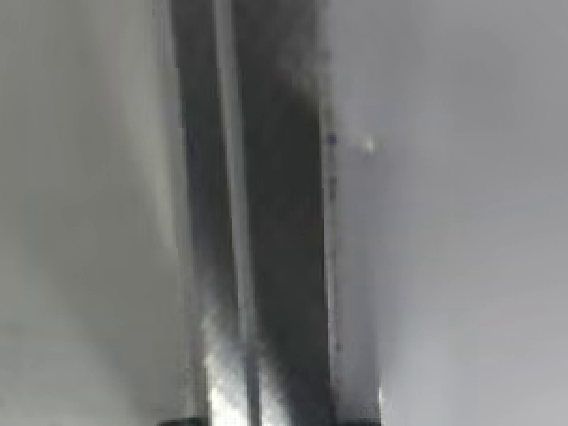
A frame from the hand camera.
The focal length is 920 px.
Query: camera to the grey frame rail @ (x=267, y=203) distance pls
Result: 102 mm.
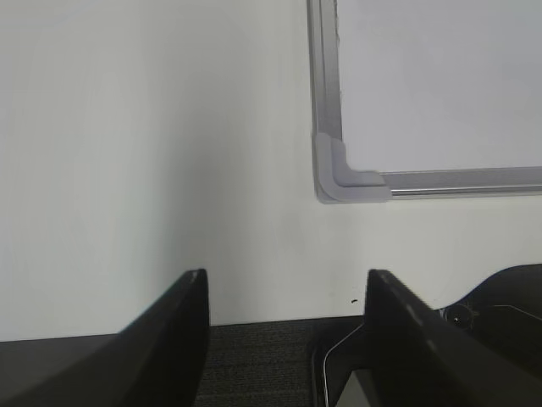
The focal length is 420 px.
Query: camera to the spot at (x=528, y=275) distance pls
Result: 283 mm.
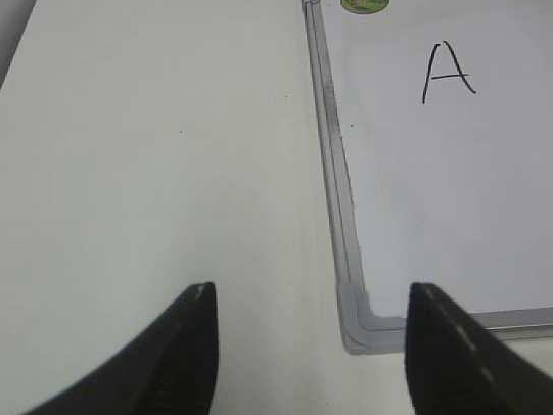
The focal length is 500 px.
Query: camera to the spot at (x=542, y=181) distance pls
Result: 402 mm.
